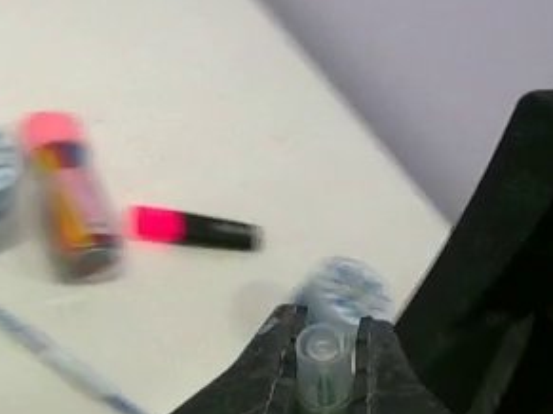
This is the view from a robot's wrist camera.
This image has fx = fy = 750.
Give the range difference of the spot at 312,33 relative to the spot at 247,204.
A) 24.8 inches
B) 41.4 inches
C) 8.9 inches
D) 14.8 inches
C

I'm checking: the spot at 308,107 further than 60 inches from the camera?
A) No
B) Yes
A

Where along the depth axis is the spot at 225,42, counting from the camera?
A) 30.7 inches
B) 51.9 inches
A

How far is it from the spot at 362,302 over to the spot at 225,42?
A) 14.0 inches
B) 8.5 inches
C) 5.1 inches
A

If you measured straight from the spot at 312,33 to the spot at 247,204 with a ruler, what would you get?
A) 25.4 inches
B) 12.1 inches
B

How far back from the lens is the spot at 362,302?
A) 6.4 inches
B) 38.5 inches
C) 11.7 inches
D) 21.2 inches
D

